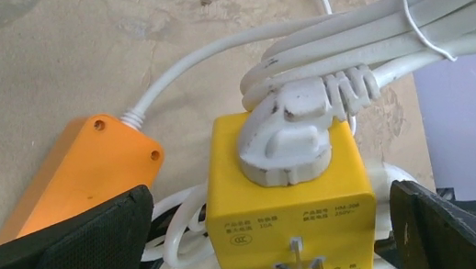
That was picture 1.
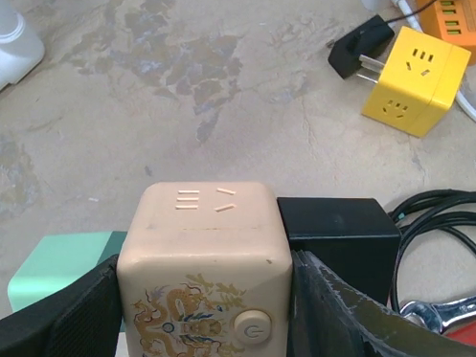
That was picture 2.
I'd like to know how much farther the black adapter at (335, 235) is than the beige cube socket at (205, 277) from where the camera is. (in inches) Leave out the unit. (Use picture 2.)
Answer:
0.9
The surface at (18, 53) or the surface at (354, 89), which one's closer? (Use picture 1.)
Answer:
surface at (354, 89)
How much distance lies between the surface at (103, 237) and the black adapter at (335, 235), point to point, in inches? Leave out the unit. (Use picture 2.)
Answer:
3.7
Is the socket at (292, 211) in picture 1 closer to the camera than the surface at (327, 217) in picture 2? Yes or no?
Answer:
Yes.
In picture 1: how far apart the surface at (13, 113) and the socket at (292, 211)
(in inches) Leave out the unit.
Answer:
7.2
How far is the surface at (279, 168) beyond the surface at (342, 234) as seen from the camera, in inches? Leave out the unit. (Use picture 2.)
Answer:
8.3
